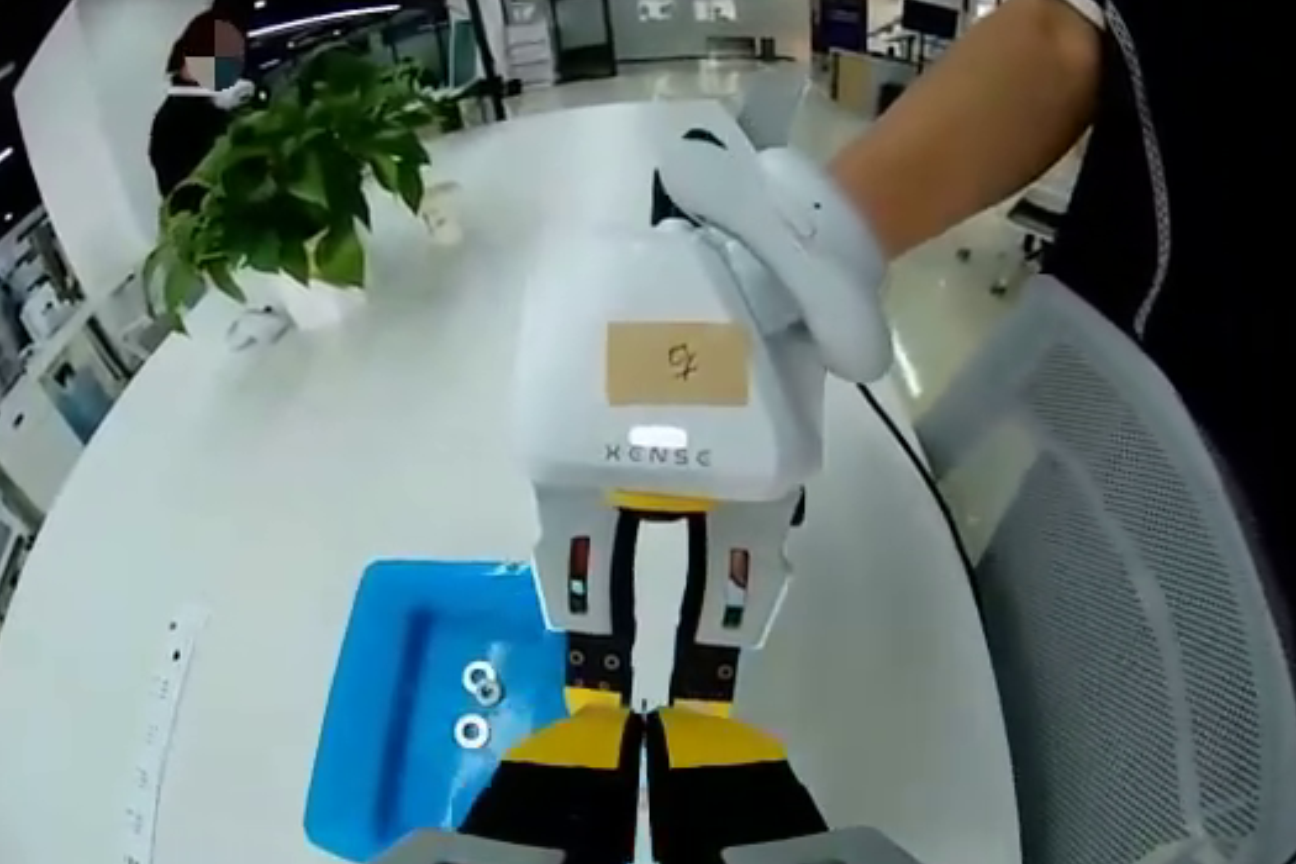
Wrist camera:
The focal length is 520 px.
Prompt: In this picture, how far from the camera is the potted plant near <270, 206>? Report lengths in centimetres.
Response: Depth: 37.9cm.

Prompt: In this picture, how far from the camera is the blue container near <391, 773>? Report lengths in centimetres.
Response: Depth: 23.4cm.

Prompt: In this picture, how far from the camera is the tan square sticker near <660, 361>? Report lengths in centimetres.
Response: Depth: 9.3cm.

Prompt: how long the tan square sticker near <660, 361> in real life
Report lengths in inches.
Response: Somewhere around 1.0in.

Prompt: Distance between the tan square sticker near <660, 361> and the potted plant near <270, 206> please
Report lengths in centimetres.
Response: 53.9cm or so.

